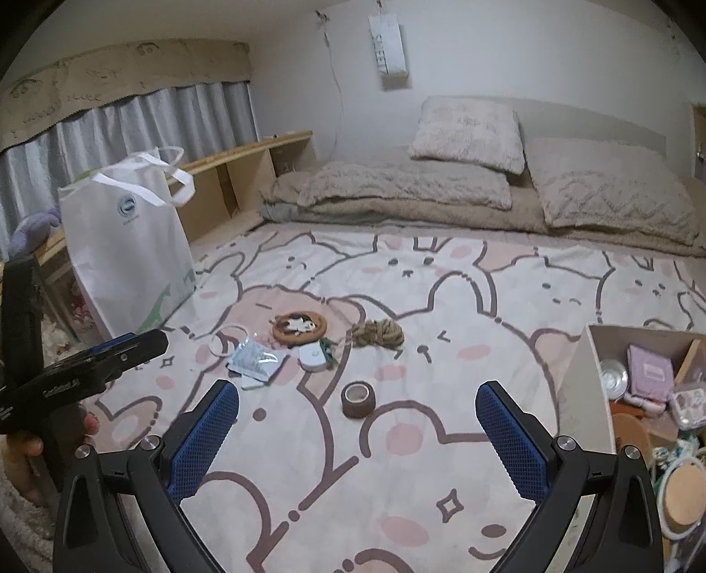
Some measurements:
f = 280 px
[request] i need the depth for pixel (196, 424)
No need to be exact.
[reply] 0.07 meters.
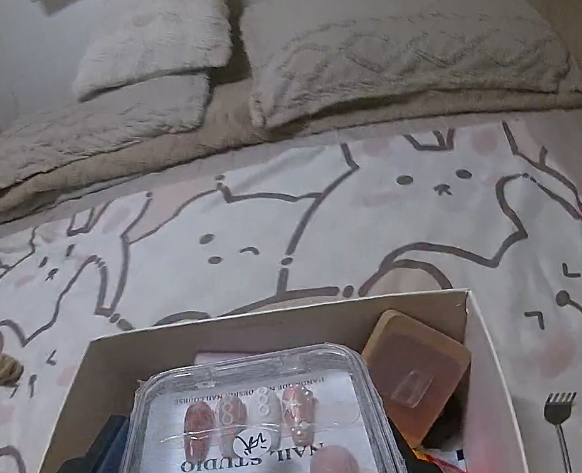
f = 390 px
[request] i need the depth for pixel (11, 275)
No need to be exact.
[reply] 0.59 meters.
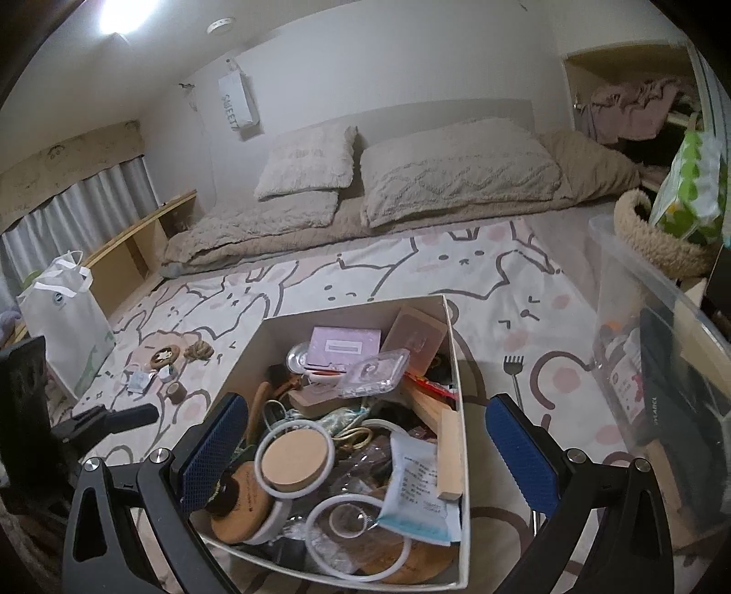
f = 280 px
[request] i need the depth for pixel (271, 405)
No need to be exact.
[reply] 0.30 meters.
